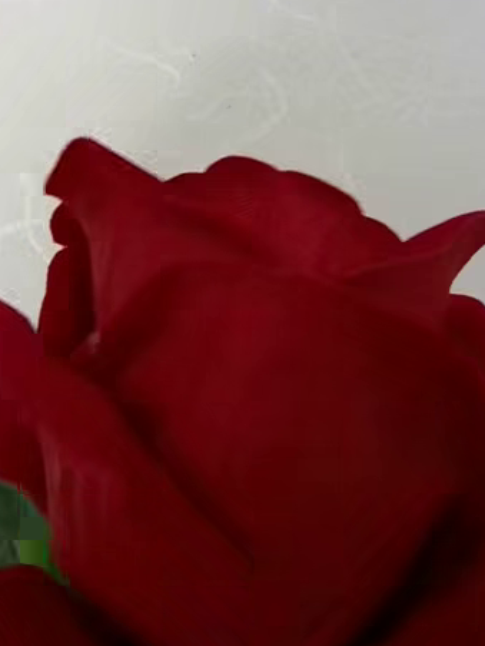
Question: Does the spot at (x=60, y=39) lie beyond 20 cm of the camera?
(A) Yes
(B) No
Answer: (B) No

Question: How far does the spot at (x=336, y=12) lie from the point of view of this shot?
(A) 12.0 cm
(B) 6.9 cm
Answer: (A) 12.0 cm

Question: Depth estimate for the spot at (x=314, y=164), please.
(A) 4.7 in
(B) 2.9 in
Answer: (A) 4.7 in

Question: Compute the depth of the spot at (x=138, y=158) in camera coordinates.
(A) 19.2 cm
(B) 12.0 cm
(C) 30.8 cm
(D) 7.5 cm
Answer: (B) 12.0 cm

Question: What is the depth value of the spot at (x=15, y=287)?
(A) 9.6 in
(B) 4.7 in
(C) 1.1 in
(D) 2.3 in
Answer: (B) 4.7 in

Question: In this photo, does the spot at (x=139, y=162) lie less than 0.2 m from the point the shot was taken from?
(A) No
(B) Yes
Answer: (B) Yes

